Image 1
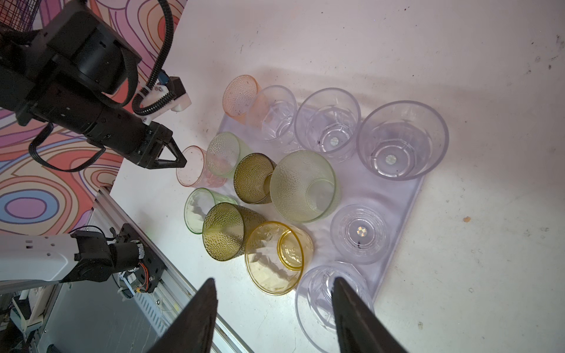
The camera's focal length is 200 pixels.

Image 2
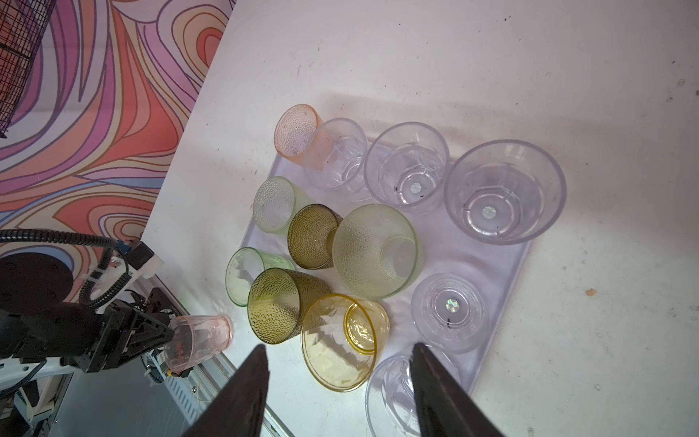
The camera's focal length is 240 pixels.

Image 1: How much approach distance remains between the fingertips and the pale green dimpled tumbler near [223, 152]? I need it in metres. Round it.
0.25 meters

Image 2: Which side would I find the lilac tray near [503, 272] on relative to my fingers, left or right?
right

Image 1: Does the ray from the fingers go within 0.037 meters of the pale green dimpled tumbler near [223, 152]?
no

